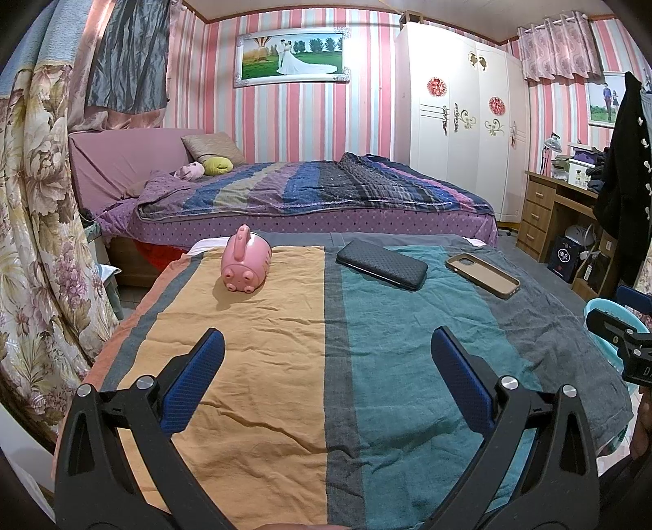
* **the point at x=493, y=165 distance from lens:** 2.082 m
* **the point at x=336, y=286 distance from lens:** 0.388 m
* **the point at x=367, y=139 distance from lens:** 2.599 m
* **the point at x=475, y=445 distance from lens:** 0.147 m
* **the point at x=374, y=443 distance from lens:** 0.165 m
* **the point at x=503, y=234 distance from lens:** 2.178 m
